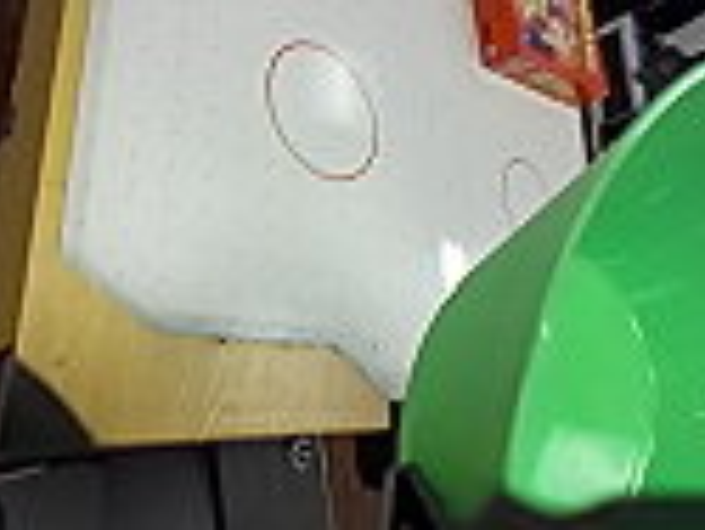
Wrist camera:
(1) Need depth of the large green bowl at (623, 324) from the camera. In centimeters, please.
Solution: 19.6 cm
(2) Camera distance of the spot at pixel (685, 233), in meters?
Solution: 0.179 m
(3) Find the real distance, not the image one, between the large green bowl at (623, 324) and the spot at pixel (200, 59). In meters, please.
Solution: 0.307 m
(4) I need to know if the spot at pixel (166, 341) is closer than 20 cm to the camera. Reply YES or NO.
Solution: NO
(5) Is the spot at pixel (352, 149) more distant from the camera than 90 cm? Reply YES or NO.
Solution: NO
